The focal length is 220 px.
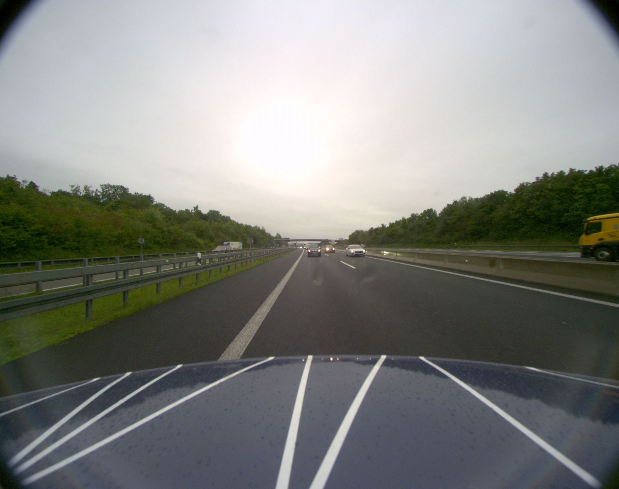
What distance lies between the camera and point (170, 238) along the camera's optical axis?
34.3 meters

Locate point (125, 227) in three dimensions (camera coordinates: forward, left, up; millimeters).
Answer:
(26994, 23062, 2438)

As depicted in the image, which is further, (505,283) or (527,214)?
(527,214)

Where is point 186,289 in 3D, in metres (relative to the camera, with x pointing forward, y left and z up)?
(8.75, 5.00, -1.72)

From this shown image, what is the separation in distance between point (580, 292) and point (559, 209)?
4328 centimetres

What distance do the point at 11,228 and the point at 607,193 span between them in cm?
6530

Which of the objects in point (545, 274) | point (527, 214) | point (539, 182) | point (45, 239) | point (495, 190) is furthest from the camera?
point (495, 190)

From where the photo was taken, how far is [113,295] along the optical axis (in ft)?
17.6

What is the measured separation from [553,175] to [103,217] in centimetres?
7068

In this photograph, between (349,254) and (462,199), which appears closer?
(349,254)

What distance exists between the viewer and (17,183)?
1984cm

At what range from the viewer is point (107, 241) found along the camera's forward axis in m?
23.9

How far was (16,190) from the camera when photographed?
1802 centimetres

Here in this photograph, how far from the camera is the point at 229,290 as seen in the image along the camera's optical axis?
8.39 meters

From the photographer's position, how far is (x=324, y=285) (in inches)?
347

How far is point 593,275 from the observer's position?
5944 mm

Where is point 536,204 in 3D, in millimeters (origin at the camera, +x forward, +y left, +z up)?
(37685, -39057, 7398)

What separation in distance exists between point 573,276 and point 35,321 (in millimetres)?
12838

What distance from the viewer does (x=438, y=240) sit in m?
60.2

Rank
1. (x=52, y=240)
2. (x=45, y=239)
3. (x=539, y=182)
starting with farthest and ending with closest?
(x=539, y=182)
(x=52, y=240)
(x=45, y=239)

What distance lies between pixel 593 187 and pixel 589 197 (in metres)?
1.65

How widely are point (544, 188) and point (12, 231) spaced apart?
66810 mm
